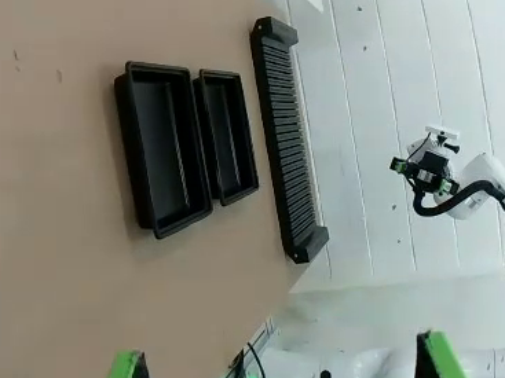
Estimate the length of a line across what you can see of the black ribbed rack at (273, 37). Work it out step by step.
Physical size ≈ 47.6 cm
Edge pixels: (270, 16), (308, 261)
Apparent size = sqrt((308 - 270)^2 + (261 - 16)^2) = 248 px
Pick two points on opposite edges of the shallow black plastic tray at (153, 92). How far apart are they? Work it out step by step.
Physical size ≈ 19.3 cm
Edge pixels: (149, 64), (177, 231)
Apparent size = sqrt((177 - 149)^2 + (231 - 64)^2) = 169 px
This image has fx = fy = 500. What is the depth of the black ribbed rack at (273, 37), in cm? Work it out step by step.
Depth = focal length * physical size / apparent size = 500 * 47.6 / 248 = 96.0 cm
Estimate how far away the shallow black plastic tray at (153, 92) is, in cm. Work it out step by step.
Depth = focal length * physical size / apparent size = 500 * 19.3 / 169 = 57.1 cm
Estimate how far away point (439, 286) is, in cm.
203.8
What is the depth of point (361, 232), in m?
2.169
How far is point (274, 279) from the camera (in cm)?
89.1
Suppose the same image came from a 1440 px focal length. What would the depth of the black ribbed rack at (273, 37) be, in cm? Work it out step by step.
Depth = focal length * physical size / apparent size = 1440 * 47.6 / 248 = 276.4 cm
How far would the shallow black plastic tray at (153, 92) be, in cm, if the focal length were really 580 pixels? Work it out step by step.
Depth = focal length * physical size / apparent size = 580 * 19.3 / 169 = 66.2 cm
